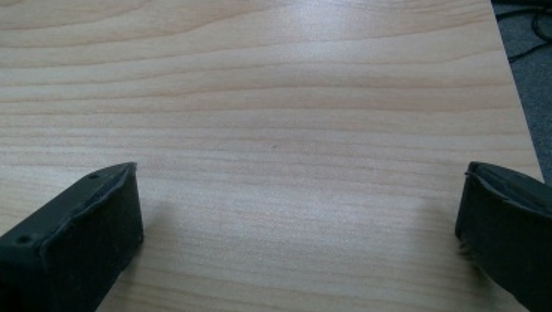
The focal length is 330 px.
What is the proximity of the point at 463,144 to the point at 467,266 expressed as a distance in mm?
40

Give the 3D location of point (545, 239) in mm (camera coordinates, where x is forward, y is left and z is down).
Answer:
(61, -50, 16)

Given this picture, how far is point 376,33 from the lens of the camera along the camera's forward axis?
132 mm

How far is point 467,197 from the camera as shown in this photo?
7.9 centimetres

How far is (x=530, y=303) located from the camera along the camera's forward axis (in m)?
0.066

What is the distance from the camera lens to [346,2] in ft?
0.459

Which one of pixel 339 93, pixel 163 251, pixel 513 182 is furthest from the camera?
pixel 339 93

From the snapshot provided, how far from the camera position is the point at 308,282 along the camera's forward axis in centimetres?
9.0

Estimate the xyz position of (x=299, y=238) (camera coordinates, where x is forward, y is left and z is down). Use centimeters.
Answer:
(9.6, -0.7, 2.4)

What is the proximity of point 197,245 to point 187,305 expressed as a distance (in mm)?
16

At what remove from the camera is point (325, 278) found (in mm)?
91

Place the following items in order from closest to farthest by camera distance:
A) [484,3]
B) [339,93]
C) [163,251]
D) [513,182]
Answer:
[513,182], [163,251], [339,93], [484,3]

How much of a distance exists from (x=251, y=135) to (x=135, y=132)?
0.133 feet

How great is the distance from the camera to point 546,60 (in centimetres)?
100.8

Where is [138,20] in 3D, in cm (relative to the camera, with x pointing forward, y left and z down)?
(13.6, 5.9, -5.8)

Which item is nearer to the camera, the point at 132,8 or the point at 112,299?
the point at 112,299

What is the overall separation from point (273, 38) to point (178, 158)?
6.3 centimetres

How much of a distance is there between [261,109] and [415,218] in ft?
0.201

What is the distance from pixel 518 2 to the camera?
3.653 feet

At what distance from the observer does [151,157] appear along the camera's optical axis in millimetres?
107

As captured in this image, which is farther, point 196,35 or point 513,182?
point 196,35

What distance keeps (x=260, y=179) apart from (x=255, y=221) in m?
0.014

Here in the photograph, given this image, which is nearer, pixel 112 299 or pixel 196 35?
pixel 112 299
